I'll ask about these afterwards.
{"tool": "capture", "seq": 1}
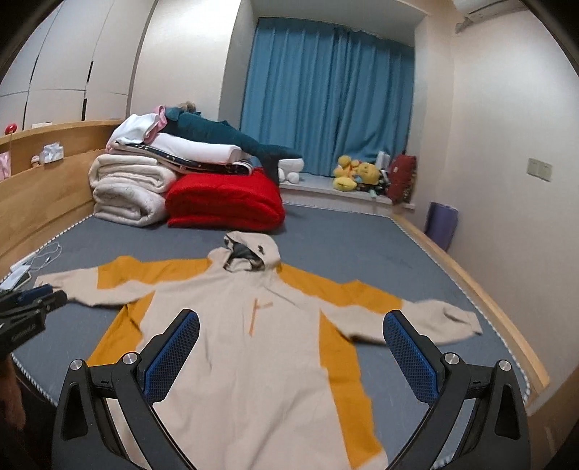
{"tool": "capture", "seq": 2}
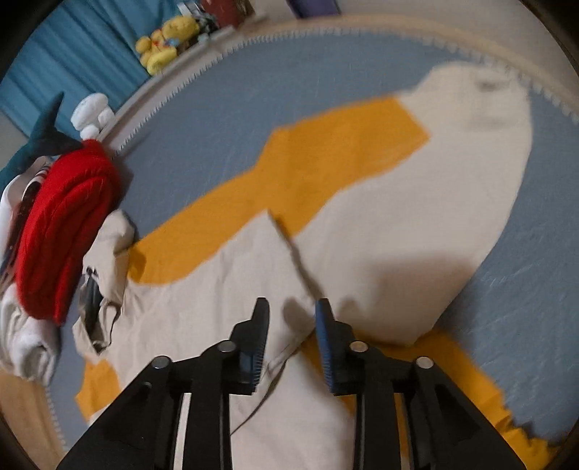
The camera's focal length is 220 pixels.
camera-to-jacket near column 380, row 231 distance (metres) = 0.16
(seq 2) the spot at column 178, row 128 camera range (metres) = 0.49
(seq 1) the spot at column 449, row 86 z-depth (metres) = 1.04
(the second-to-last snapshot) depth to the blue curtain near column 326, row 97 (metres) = 1.81
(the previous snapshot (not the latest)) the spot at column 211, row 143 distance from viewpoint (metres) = 1.08
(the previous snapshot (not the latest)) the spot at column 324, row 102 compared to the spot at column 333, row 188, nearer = spot at column 333, row 188
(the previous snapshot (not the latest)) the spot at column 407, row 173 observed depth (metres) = 1.39
